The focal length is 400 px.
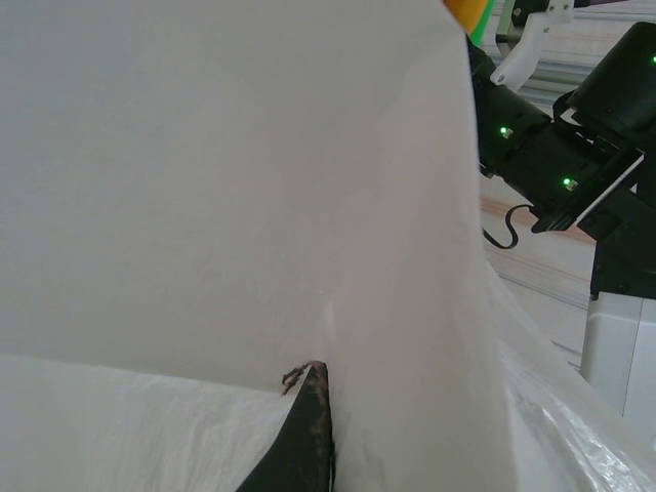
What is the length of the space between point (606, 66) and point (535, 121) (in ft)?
0.16

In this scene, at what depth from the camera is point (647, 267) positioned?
0.24 meters

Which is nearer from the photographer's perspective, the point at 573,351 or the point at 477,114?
the point at 477,114

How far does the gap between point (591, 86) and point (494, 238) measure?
1.743 feet

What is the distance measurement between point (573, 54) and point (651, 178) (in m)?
0.56

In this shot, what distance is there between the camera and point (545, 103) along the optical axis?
0.75 meters

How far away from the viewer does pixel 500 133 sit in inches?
11.75

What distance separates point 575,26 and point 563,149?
49.1cm

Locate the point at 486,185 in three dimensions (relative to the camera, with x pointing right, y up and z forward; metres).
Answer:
(0.320, 0.115, 0.785)

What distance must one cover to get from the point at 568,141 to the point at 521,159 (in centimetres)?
3.1

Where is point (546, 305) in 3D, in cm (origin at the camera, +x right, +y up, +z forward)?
(39.5, -11.1, 70.3)

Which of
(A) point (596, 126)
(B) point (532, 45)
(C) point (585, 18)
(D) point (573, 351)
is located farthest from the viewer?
(D) point (573, 351)

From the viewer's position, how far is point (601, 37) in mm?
615

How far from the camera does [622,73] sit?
24.6 centimetres

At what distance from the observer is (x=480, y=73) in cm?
29.4

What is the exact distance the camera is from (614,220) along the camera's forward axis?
254 mm

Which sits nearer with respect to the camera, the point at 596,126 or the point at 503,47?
the point at 596,126

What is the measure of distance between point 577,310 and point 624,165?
0.52m

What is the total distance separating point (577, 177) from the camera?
26.7 cm

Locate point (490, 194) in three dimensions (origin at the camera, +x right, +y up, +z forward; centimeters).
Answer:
(32.6, 9.6, 77.9)

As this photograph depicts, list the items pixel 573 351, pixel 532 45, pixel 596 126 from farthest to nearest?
1. pixel 573 351
2. pixel 532 45
3. pixel 596 126

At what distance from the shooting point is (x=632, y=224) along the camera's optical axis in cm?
24.8

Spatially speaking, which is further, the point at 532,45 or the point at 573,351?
the point at 573,351
